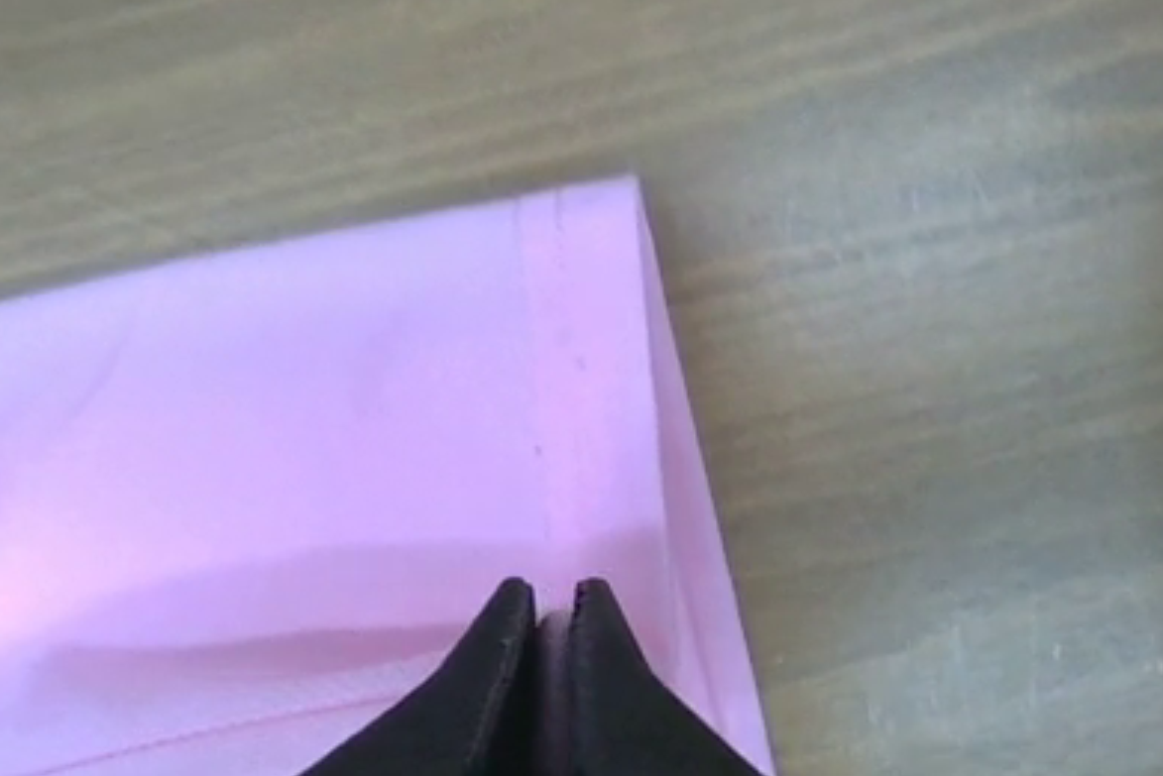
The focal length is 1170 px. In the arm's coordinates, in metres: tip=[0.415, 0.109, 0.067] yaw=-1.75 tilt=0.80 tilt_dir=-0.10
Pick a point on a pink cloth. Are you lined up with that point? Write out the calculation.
Pink cloth: pixel (126, 536)
Going straight down, the gripper lands at: (586, 553)
Error right in the image: about -0.079 m
Error up in the image: about 0.004 m
Image right, in the arm's axes = (cos(yaw), sin(yaw)) = (cos(-1.75), sin(-1.75)) = (-0.178, -0.984)
Image up, in the arm's axes = (-sin(yaw), cos(yaw)) = (0.984, -0.178)
Move = error right * image right + error up * image up = -0.079 * (-0.178, -0.984) + 0.004 * (0.984, -0.178) = (0.018, 0.077) m
Goal = tip + move = (0.415, 0.109) + (0.018, 0.077) = (0.433, 0.186) m
Length of the move = sqrt(0.018^2 + 0.077^2) = 0.079 m
Lined up (within 0.02 m)? 0.079 >= 0.02, so no
